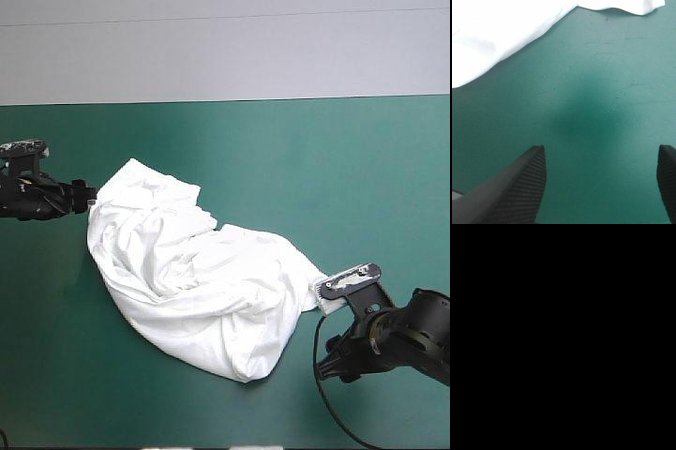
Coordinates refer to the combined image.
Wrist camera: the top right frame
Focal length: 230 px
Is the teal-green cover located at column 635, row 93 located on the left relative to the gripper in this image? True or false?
false
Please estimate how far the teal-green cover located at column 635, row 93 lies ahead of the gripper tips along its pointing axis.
4.1 inches
